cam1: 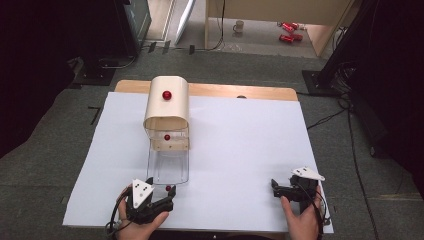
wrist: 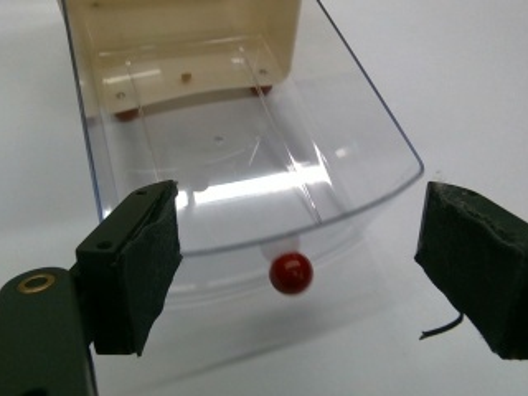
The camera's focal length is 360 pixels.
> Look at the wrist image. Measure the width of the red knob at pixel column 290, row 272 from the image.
17 millimetres.
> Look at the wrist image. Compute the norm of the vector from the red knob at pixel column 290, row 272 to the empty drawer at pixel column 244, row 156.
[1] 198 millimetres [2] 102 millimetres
2
